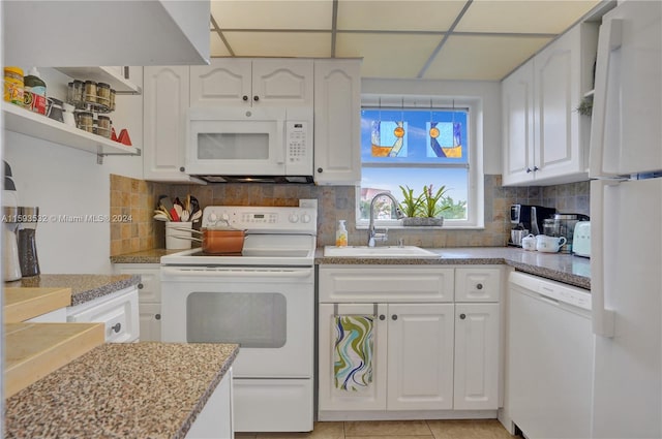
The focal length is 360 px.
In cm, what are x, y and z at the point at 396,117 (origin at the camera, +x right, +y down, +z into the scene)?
(48, -74, 262)

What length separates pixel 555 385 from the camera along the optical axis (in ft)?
4.77

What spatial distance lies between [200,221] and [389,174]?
1.36 meters

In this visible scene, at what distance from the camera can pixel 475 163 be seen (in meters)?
2.62

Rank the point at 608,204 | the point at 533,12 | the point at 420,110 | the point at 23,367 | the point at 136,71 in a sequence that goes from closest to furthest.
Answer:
the point at 23,367, the point at 608,204, the point at 533,12, the point at 136,71, the point at 420,110

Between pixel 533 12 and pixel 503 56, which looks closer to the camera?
pixel 533 12

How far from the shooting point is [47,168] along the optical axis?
4.76ft

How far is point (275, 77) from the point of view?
7.12 ft

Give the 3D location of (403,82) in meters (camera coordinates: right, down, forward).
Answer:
(0.51, -0.95, 2.50)

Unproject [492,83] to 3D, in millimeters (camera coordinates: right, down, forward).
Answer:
(1127, -950, 2510)

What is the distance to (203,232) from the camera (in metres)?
1.96

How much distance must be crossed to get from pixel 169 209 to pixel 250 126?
846 millimetres

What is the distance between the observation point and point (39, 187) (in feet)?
4.65

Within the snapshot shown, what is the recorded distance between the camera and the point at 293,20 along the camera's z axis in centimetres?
179

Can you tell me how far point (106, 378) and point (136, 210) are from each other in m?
1.79

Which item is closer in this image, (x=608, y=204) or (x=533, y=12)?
(x=608, y=204)

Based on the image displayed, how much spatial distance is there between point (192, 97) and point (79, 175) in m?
0.81

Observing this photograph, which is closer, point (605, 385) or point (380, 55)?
point (605, 385)

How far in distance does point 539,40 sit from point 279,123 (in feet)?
4.89

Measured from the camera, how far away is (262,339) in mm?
1799

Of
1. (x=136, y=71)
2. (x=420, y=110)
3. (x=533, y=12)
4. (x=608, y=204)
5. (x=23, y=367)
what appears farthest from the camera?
(x=420, y=110)

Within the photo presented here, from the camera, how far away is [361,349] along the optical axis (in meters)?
1.84

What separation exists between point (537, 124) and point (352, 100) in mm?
1062
